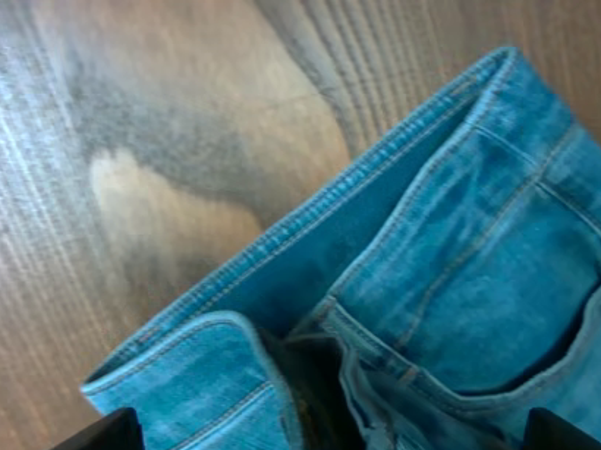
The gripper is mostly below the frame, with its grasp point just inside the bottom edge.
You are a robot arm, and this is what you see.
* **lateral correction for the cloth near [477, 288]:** right
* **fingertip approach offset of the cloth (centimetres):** 10
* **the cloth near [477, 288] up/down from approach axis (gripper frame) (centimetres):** 2 down
